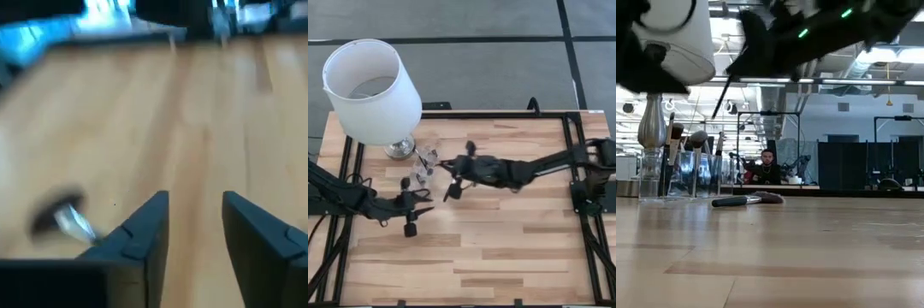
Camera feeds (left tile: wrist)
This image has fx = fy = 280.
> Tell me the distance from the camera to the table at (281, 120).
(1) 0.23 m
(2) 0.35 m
(2) 0.35 m
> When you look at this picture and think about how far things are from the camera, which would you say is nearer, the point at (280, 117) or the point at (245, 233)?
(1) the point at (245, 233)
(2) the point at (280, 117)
(1) the point at (245, 233)
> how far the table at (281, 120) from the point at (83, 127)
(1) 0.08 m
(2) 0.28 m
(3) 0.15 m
(2) 0.28 m
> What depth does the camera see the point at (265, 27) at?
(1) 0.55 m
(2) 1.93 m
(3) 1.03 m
(1) 0.55 m
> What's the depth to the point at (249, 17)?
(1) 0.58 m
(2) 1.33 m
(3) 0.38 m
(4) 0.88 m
(1) 0.58 m
